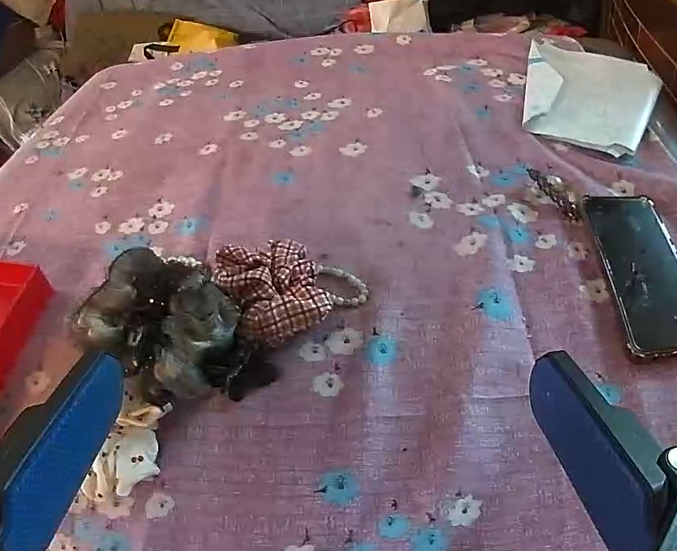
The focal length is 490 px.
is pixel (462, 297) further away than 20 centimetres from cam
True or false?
True
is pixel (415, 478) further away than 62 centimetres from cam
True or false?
False
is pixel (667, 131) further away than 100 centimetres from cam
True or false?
False
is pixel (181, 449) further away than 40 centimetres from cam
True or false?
False
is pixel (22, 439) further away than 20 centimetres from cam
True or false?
False
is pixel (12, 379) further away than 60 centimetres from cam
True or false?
False
